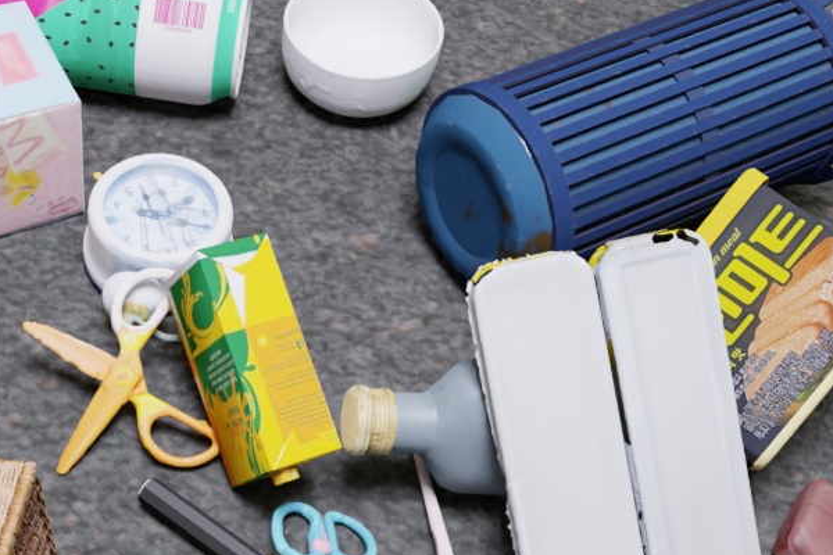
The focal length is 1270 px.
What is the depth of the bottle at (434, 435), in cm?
65.2
